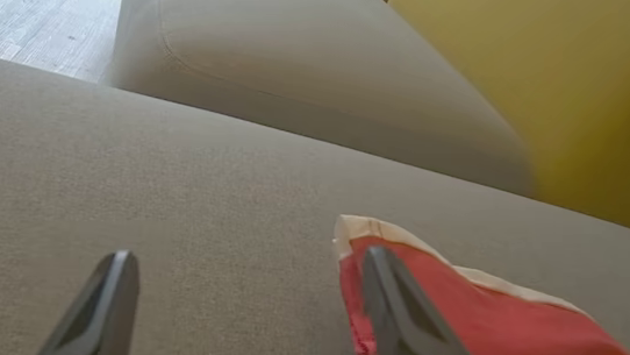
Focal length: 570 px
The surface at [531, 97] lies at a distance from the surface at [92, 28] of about 100 cm.
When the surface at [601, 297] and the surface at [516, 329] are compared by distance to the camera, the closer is the surface at [516, 329].
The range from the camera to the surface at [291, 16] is 80 cm.
